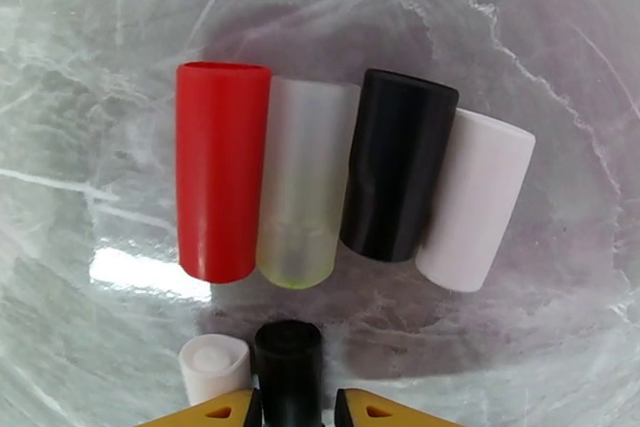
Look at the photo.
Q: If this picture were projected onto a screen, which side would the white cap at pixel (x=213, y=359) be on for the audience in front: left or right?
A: left
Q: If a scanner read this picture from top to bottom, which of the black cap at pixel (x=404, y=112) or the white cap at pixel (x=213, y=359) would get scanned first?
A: the black cap
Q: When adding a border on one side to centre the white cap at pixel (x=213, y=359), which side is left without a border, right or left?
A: right
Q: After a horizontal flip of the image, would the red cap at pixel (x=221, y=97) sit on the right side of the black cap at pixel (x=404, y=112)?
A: yes
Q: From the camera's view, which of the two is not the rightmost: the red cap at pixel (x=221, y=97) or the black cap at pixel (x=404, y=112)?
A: the red cap
